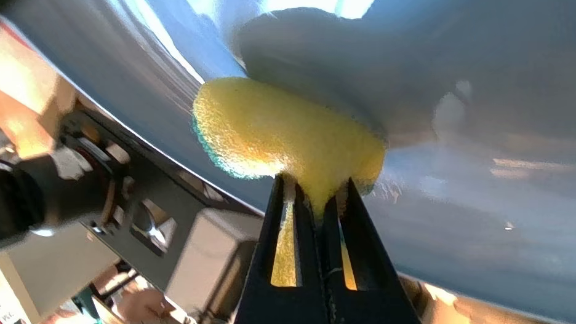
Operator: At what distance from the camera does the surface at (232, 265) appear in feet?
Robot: Roughly 1.3 feet.
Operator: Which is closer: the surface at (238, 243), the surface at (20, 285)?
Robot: The surface at (238, 243), it seems.
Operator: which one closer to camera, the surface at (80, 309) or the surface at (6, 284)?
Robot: The surface at (6, 284).
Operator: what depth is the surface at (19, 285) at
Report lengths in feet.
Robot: Around 4.1 feet.
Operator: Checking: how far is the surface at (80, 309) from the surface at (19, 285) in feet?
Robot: Around 1.8 feet.
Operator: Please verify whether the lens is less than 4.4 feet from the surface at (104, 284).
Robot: No
